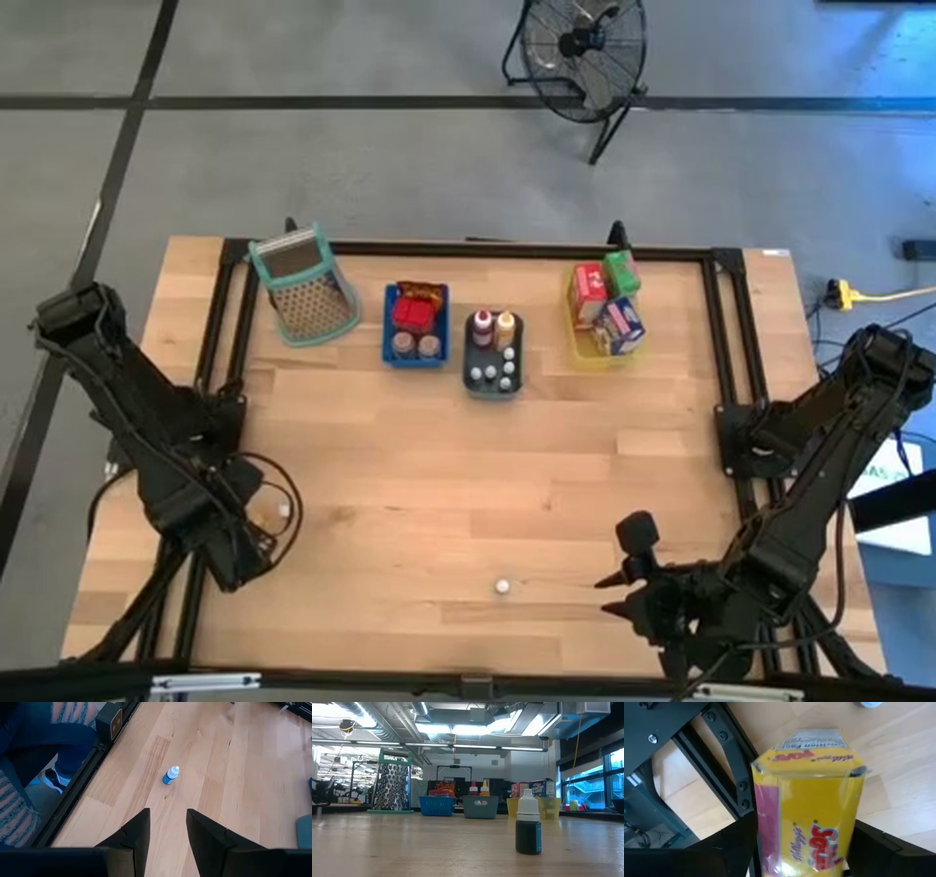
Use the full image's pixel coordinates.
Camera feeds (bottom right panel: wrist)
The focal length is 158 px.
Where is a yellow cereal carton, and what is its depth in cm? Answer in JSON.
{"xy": [809, 799], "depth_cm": 5.8}
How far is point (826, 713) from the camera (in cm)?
15.1
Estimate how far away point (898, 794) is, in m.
0.17
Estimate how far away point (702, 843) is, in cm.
6.2
